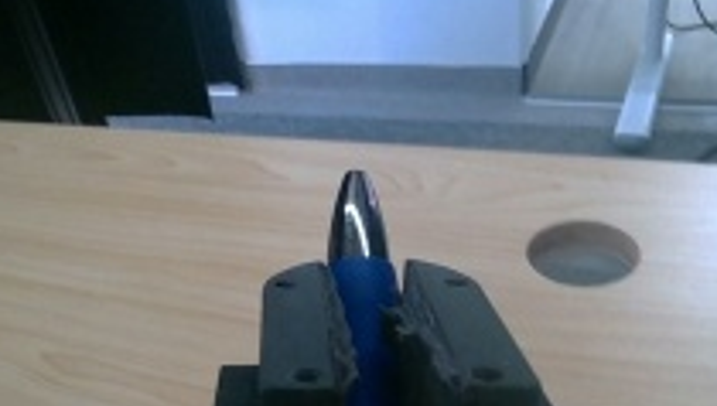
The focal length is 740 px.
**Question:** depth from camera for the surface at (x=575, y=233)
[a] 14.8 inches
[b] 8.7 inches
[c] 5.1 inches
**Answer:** [a]

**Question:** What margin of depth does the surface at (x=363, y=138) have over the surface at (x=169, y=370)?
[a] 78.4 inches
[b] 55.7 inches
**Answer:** [b]

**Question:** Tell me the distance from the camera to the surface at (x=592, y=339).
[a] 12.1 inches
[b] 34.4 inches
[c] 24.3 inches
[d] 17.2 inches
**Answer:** [a]

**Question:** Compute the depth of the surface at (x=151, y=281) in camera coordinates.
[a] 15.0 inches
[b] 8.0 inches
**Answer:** [a]

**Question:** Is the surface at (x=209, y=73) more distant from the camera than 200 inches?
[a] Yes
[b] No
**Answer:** [b]

